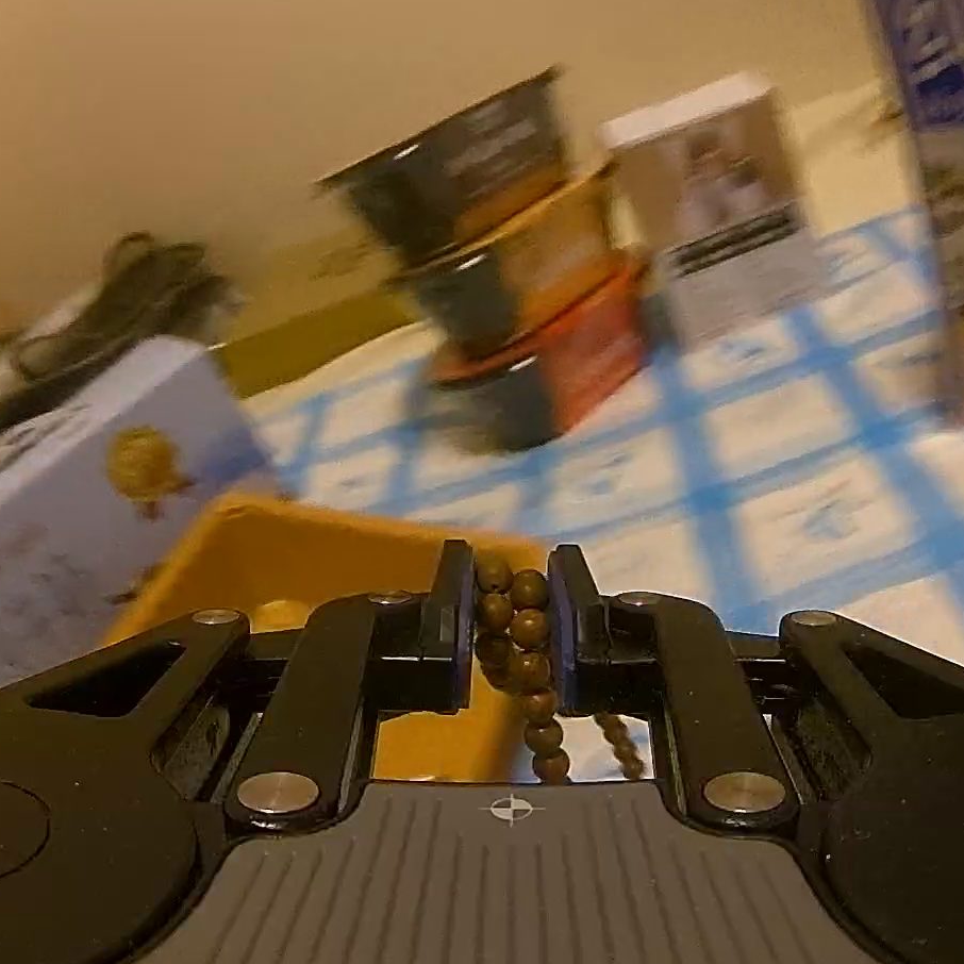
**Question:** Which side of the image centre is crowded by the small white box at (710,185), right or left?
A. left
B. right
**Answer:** B.

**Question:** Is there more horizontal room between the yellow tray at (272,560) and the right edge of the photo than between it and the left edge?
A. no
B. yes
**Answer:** B.

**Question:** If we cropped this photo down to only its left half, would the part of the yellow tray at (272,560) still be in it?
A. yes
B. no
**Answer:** A.

